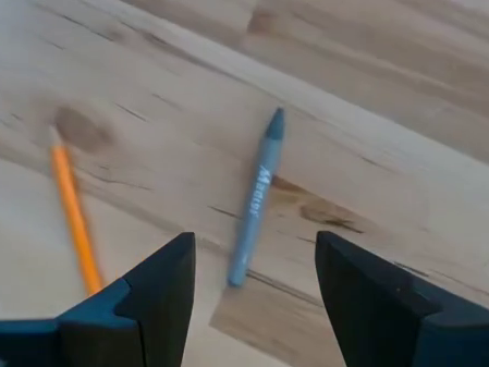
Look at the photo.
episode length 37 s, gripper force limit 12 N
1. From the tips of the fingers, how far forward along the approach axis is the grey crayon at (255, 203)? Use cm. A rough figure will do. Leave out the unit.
6
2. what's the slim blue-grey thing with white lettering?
looks like a crayon
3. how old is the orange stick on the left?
can't tell from the photo
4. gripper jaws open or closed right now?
open
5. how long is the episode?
37 s
